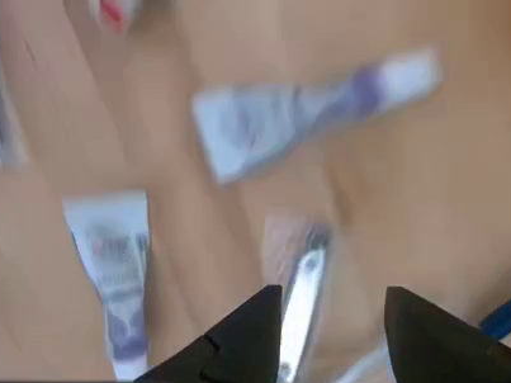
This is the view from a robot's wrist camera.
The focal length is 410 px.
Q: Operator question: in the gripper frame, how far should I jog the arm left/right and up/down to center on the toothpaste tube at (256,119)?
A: 1.2 inches left, then 1.5 inches up
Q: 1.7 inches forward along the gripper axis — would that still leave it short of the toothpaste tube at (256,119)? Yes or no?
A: Yes
